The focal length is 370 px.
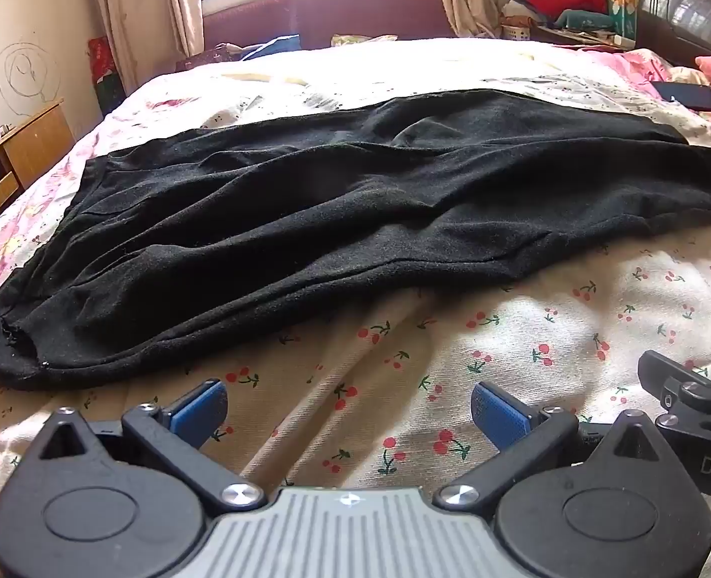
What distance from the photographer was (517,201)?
0.271 meters

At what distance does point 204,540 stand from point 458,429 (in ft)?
0.453

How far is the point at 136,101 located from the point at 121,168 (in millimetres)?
777

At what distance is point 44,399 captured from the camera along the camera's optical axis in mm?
178

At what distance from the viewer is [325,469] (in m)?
0.159

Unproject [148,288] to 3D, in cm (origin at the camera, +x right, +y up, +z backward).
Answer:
(-13.3, 0.1, -21.4)

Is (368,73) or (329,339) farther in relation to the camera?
(368,73)

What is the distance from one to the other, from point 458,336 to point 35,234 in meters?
0.503

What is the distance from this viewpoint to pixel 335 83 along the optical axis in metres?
0.554

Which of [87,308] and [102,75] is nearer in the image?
[87,308]

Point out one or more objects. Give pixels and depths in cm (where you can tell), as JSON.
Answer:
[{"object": "wooden cabinet", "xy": [1, 165]}, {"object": "cherry-print sheet", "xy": [496, 330], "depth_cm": 19.4}]

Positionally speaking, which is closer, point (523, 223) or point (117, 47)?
point (523, 223)

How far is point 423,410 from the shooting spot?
169mm

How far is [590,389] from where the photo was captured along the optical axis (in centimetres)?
16.2

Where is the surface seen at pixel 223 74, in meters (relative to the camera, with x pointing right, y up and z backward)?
(-0.361, 0.594, -0.861)

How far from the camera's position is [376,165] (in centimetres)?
31.2

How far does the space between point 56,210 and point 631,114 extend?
2.818ft

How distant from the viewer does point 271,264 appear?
237 millimetres
